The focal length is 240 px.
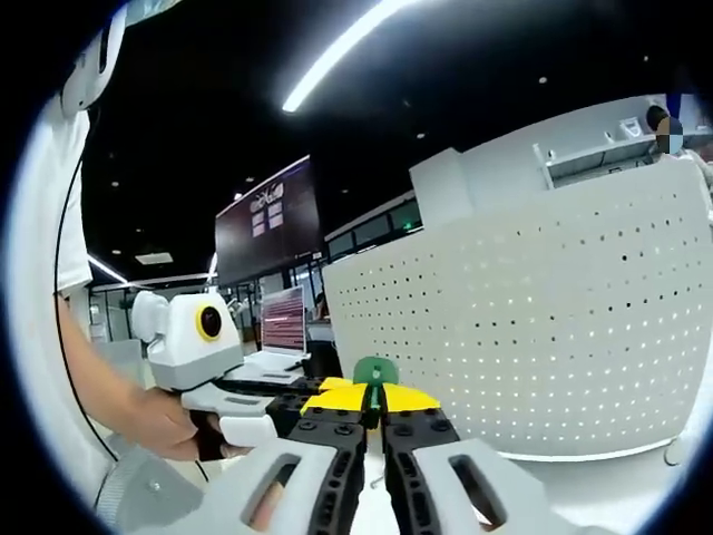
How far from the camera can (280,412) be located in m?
0.105

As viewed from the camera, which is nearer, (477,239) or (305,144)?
(477,239)

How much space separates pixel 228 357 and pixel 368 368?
111 mm

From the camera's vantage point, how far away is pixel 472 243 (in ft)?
0.913

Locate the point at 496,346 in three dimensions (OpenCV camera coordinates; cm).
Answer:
(16.4, 9.3, 26.3)

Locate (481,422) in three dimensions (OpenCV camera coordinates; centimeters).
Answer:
(17.0, 22.5, 27.5)

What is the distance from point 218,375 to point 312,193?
0.637 metres

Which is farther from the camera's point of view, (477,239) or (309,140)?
(309,140)

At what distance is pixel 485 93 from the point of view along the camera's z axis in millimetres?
1673

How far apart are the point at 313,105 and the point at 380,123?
2.546 ft

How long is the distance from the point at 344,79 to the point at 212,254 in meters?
4.387

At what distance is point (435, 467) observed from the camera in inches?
1.70

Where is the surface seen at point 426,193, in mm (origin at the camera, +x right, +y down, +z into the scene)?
(740, -1050, 2881)

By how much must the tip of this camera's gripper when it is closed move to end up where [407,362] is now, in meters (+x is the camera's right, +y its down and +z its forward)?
(0.053, 0.095, 0.249)

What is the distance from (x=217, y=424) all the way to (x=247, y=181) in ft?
10.367

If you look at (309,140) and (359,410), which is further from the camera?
(309,140)

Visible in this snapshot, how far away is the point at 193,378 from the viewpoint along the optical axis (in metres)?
0.110

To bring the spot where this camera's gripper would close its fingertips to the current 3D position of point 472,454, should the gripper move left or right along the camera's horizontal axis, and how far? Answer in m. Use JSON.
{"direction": "right", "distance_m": 0.017}

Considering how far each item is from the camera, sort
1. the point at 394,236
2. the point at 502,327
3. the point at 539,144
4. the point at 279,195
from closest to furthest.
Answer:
1. the point at 502,327
2. the point at 279,195
3. the point at 539,144
4. the point at 394,236

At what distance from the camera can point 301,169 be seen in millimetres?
701

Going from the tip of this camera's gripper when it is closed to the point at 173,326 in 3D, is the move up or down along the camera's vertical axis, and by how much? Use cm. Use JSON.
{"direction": "up", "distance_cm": 2.2}

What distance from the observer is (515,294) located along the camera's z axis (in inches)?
9.55

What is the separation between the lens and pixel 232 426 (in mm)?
92

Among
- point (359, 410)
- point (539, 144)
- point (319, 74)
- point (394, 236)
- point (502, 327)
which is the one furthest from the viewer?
point (394, 236)

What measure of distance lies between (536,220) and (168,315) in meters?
0.352

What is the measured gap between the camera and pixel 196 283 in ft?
15.297

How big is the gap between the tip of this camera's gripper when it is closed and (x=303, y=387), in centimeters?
5.9
